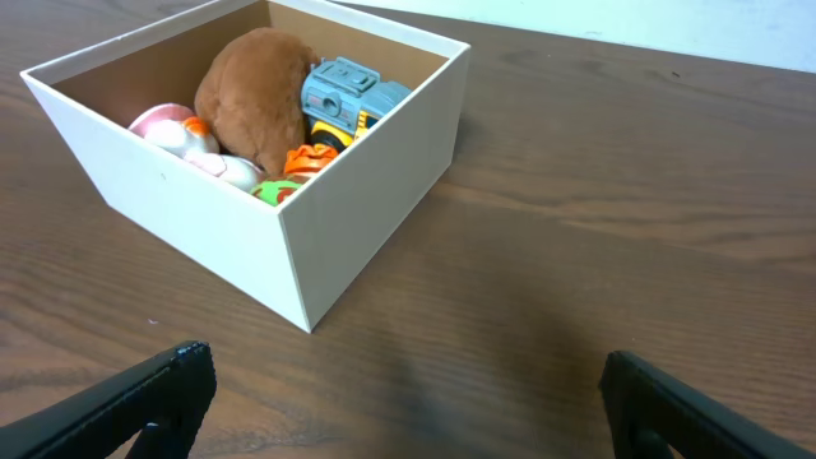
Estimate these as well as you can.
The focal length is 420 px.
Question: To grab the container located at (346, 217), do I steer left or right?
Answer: Left.

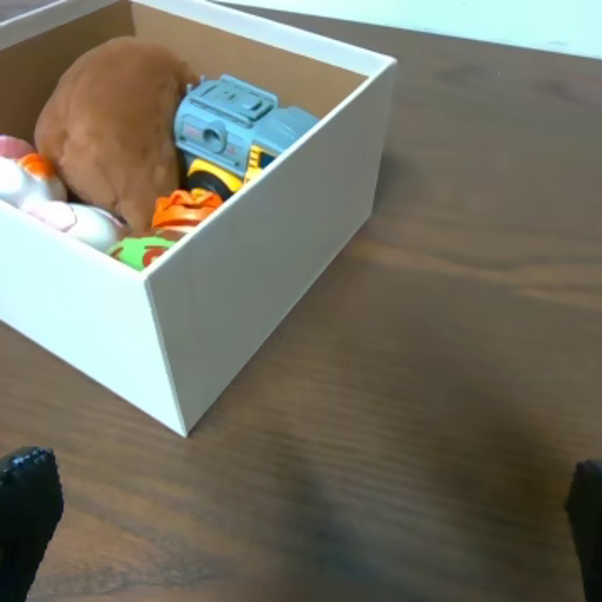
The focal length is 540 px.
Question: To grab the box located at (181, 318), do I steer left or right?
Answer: Left.

